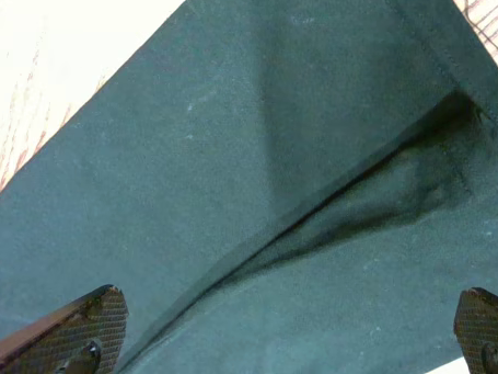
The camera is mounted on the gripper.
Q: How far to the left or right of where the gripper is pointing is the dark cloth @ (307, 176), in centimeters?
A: right: 0.9 centimetres
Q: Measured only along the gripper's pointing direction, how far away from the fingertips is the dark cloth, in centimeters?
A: 11.0 centimetres
